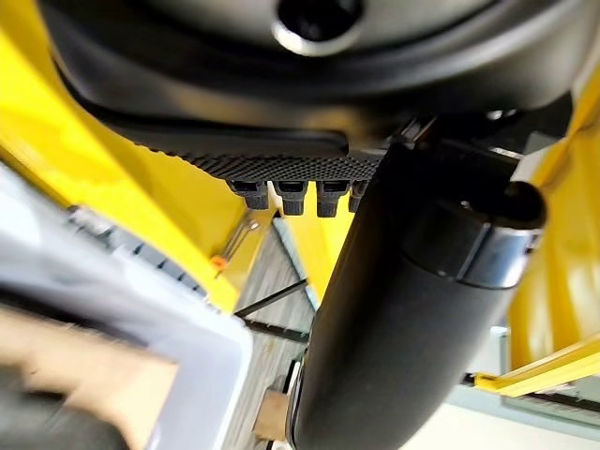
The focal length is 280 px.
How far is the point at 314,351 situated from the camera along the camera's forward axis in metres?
0.083

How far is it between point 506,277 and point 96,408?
350 mm

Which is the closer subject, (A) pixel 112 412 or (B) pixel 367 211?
(B) pixel 367 211

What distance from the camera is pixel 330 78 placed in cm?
4.8

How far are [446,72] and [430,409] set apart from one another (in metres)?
0.079

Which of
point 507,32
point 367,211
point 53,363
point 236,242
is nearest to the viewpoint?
point 507,32

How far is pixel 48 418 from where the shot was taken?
0.736ft

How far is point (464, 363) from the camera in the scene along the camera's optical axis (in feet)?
0.220

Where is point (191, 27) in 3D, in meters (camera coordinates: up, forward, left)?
(0.032, 0.044, 0.018)

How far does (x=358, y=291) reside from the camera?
6.4 centimetres

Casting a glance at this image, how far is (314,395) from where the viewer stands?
0.276 feet

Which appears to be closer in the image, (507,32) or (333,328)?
(507,32)

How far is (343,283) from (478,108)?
0.145 feet

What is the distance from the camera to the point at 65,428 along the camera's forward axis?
237 millimetres

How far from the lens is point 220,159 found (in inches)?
3.25

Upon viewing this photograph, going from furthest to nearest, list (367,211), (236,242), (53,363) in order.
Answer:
(236,242), (53,363), (367,211)

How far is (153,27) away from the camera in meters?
0.043

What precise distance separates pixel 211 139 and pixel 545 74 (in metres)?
0.061

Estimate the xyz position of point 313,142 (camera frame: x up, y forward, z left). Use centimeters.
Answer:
(2.0, 6.1, 0.0)

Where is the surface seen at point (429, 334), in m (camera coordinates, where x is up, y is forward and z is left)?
(-0.021, 0.062, -0.026)

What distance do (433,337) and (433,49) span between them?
54 millimetres

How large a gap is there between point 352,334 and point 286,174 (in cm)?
5.2

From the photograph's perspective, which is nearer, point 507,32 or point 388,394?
point 507,32
